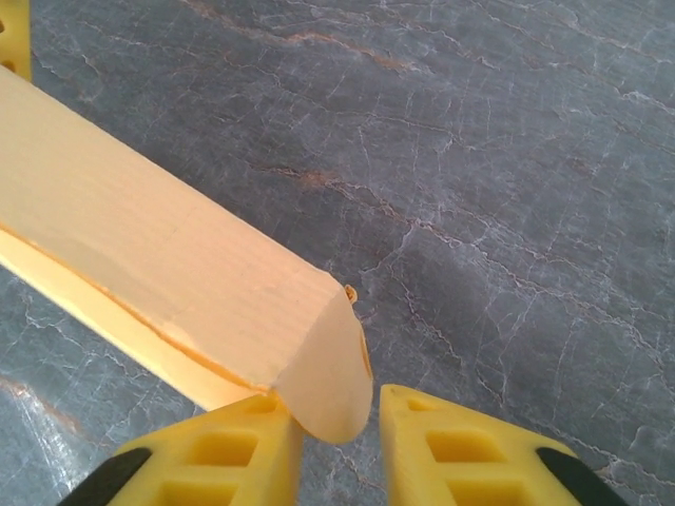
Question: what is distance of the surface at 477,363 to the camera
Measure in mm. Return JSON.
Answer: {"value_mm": 195}

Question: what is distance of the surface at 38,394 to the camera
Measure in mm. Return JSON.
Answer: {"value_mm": 191}

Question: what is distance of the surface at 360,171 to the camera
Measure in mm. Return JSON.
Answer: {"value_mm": 237}

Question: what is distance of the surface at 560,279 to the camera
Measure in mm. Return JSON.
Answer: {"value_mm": 211}

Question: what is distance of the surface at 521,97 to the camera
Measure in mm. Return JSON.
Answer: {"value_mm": 257}

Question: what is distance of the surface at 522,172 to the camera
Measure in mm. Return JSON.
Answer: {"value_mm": 236}

